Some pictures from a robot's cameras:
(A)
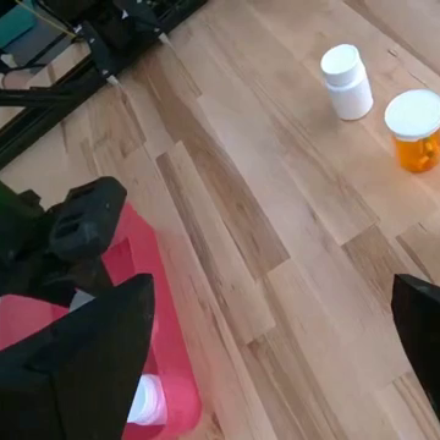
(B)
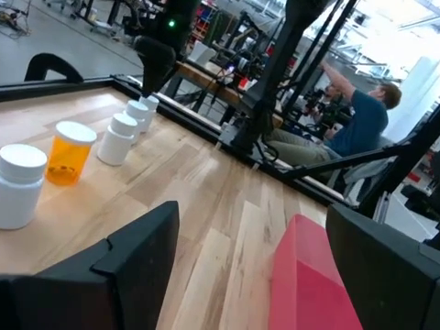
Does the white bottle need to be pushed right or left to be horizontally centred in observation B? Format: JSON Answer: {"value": "right"}
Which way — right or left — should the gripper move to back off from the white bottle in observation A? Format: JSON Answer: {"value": "left"}
